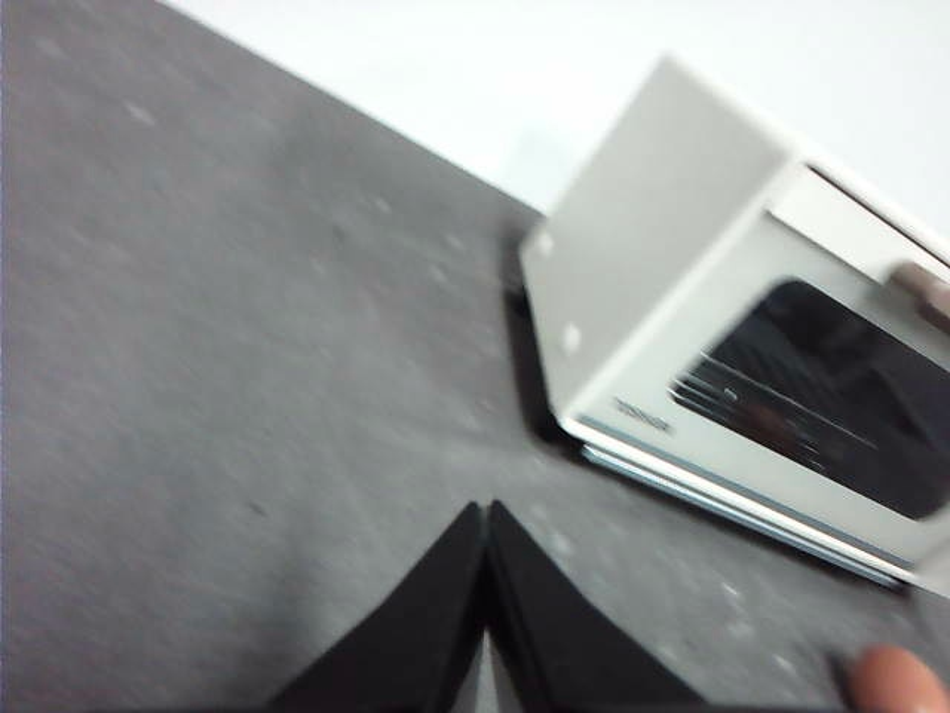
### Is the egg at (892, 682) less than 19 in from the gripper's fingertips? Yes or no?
yes

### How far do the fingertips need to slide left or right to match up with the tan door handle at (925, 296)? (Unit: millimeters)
191 mm to the right, approximately.

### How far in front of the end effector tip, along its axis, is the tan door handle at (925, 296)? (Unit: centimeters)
Approx. 18.3 cm.

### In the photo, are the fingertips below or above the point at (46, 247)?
In the photo, the fingertips are below the point at (46, 247).

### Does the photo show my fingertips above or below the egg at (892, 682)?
The fingertips appear above the egg at (892, 682) in the photo.

